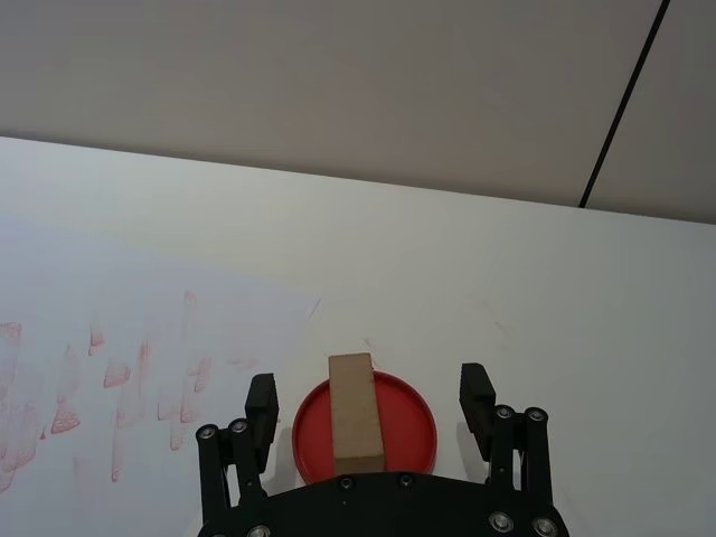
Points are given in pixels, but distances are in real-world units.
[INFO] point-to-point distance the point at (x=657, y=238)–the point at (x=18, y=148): 21.4 inches.
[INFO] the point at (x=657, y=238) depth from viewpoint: 12.1 inches.
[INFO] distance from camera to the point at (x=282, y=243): 12.1 inches.
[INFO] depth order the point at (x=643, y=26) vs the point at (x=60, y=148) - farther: The point at (x=60, y=148).
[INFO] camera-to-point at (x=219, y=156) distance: 16.2 inches.
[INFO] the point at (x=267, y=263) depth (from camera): 11.6 inches.
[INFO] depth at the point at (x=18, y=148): 16.0 inches.
